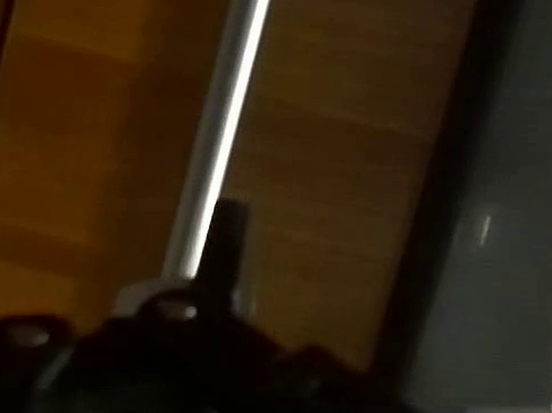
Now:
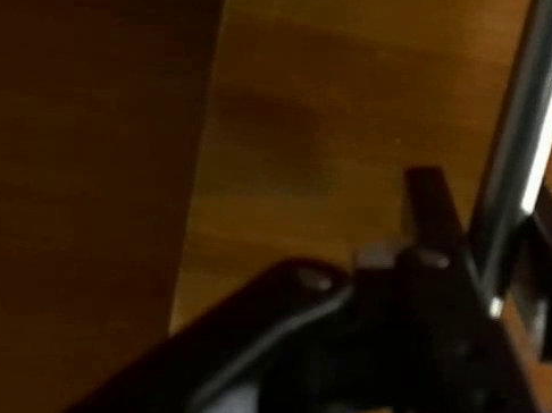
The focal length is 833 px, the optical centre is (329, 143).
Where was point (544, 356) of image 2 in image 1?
on the gripper
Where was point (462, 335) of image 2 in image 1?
on the gripper
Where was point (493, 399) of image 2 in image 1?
on the gripper
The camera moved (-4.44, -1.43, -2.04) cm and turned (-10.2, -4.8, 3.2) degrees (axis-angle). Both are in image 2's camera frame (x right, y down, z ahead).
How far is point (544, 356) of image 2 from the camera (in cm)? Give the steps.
In image 1: it moves with the camera, so can't triangulate
Depth by eye ≈ 14.2 cm
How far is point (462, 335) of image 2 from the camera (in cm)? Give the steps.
In image 1: it moves with the camera, so can't triangulate
Depth by eye ≈ 10.2 cm
